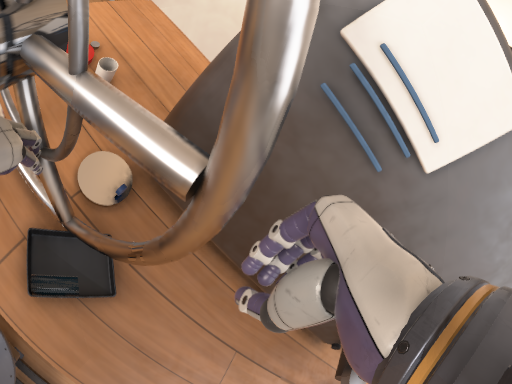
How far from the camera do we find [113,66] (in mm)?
540

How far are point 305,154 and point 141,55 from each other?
0.695 meters

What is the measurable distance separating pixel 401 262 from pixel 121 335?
493 mm

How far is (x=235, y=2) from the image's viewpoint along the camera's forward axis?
1532 millimetres

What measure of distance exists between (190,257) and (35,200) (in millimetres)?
372

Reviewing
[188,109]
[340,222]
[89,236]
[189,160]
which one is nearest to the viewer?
[340,222]

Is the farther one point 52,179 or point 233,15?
point 233,15

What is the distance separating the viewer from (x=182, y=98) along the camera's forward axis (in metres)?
0.400

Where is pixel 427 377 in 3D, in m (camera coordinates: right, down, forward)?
(0.042, 0.046, 0.037)

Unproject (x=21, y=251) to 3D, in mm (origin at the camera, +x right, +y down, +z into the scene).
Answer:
(-424, 108, 288)

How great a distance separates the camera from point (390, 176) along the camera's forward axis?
0.315 m

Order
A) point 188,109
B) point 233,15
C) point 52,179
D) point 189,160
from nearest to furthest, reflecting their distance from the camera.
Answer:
1. point 189,160
2. point 52,179
3. point 188,109
4. point 233,15

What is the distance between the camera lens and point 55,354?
0.257 metres

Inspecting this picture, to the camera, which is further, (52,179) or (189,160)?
(52,179)

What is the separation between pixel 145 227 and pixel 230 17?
1.864 metres

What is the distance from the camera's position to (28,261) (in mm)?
277

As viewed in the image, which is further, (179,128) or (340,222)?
(179,128)

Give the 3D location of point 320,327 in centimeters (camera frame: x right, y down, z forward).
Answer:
(19.0, 40.0, 63.0)

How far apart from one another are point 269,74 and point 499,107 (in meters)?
0.320

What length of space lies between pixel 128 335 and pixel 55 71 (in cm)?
45.5

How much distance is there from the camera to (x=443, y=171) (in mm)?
274

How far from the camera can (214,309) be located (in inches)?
20.99

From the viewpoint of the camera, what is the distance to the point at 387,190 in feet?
1.079
